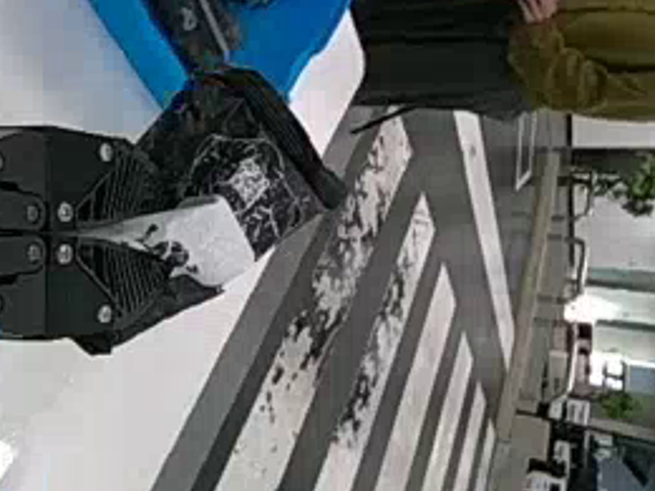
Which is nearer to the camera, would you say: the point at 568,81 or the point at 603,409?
point at 568,81
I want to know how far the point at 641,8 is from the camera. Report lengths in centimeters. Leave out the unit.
132
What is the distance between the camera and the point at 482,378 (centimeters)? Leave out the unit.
531
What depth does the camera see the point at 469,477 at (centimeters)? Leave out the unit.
519
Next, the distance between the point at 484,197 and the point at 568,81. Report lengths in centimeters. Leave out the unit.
344
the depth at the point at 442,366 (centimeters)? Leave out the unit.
405
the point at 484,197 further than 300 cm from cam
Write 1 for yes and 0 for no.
1
